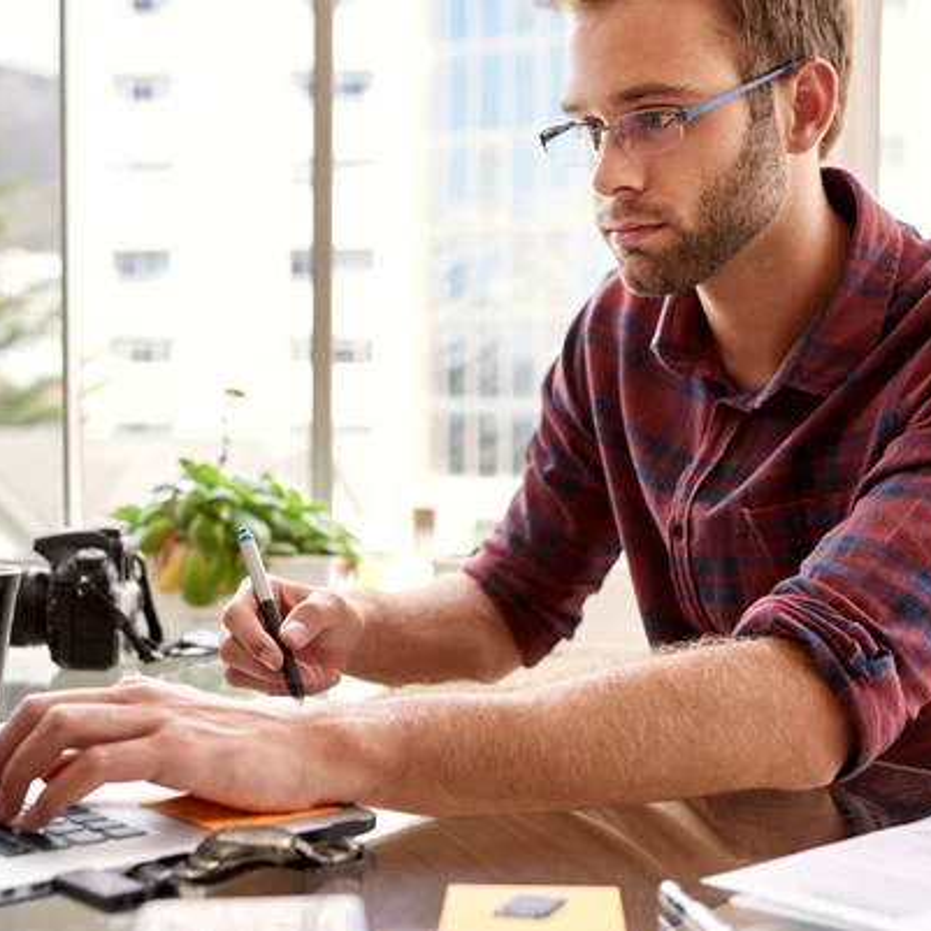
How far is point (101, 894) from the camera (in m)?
0.788
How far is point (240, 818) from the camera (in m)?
0.923
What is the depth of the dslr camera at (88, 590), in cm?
166.5
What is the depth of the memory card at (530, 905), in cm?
79.1
